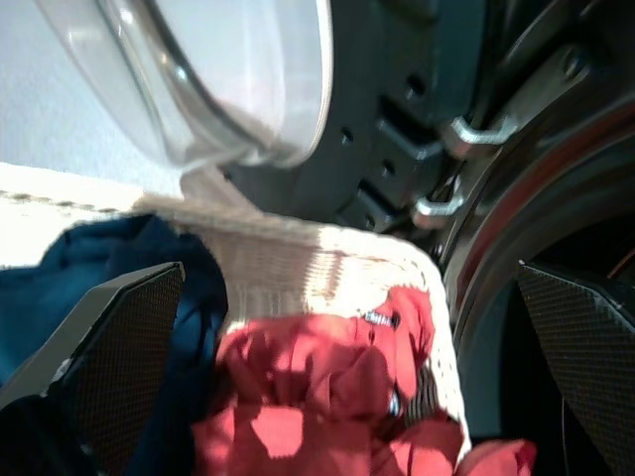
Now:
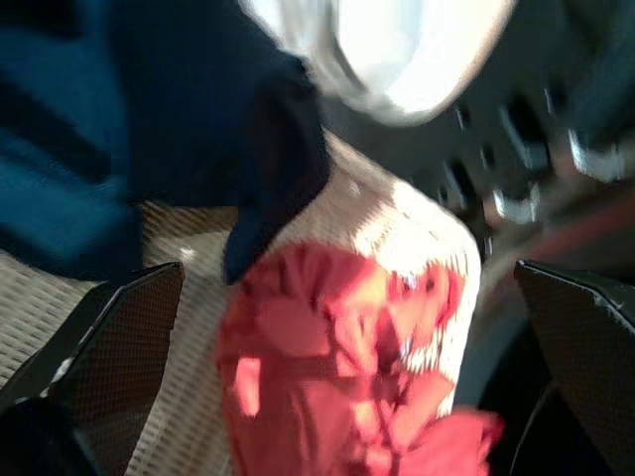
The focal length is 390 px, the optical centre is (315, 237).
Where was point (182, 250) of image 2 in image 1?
hidden
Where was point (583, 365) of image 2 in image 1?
on the gripper
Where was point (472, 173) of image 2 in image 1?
[385, 191]
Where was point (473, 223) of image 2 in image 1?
[412, 238]
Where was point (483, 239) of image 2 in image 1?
[429, 249]
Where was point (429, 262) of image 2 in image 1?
[386, 289]
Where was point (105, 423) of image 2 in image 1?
on the gripper
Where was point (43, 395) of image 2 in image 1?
on the gripper
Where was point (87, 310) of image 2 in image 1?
on the gripper
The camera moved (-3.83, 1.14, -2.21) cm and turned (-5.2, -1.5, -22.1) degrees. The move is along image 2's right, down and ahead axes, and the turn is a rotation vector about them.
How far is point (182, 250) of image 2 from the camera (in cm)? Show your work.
In image 1: hidden, so can't triangulate
Estimated depth ≈ 23.7 cm
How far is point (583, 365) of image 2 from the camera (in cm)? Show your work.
In image 1: it moves with the camera, so can't triangulate
Estimated depth ≈ 7.7 cm
